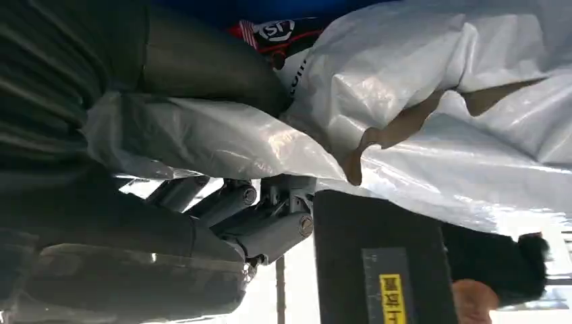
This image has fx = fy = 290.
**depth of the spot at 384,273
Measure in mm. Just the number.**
333

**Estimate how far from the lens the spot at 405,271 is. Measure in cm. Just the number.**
33.4

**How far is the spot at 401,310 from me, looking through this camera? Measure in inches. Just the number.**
12.6

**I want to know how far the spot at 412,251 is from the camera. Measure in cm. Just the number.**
34.0

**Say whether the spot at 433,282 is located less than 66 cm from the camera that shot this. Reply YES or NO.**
YES.

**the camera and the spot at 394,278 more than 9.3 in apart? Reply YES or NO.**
YES.

